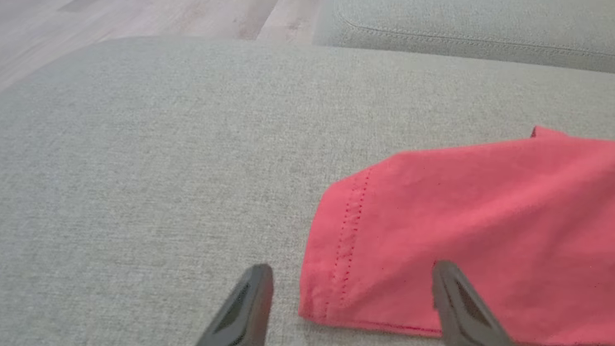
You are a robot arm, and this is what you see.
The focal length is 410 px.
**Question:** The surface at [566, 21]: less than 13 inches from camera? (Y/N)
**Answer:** N

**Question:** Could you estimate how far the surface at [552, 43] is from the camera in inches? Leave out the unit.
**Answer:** 20.1

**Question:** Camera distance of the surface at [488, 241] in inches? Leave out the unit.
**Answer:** 5.6

